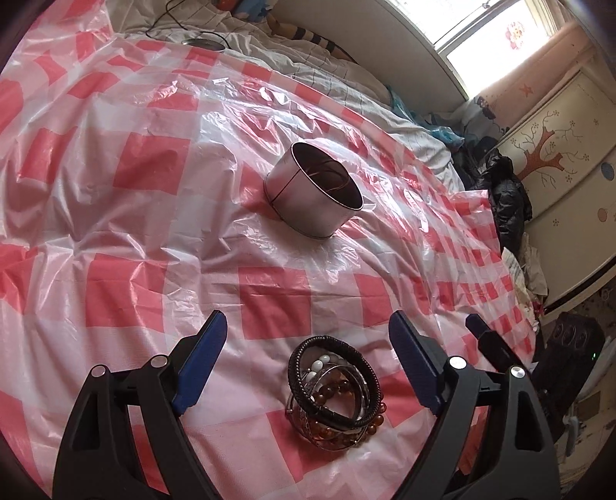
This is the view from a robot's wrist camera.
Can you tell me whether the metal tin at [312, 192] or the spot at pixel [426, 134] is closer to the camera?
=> the metal tin at [312, 192]
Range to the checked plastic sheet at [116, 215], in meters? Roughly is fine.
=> roughly 0.13m
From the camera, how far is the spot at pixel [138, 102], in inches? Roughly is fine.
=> roughly 6in
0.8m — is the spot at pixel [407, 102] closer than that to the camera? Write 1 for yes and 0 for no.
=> 0
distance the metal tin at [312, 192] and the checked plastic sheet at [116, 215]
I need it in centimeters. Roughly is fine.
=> roughly 16cm
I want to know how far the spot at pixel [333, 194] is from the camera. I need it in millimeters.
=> roughly 272mm
